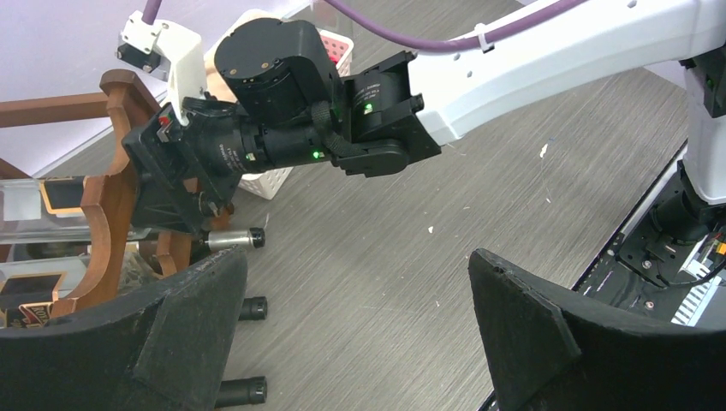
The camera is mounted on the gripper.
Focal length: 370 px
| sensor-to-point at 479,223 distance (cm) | 54.0 |
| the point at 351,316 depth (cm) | 48.7 |
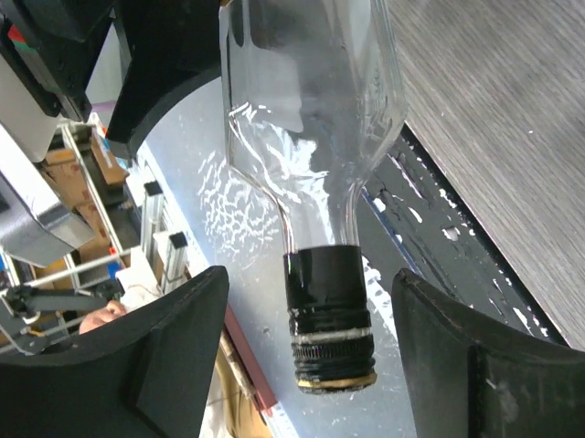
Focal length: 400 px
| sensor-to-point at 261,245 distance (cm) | 47.9 |
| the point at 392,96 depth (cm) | 13.5 |
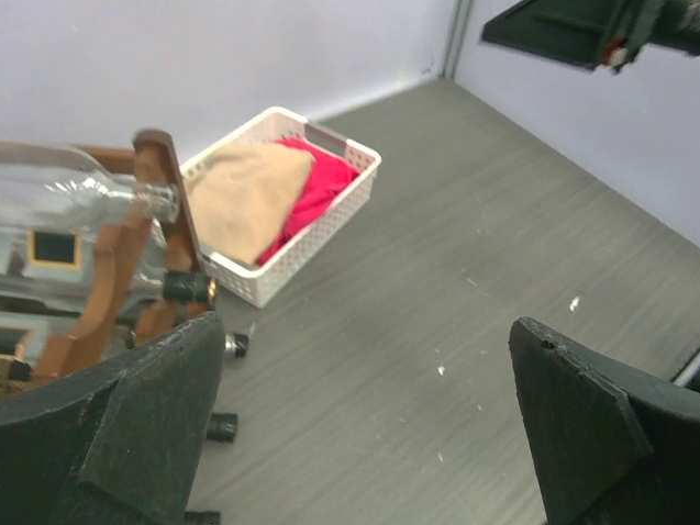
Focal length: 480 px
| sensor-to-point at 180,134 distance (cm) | 77.6 |
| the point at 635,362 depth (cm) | 60.7 |
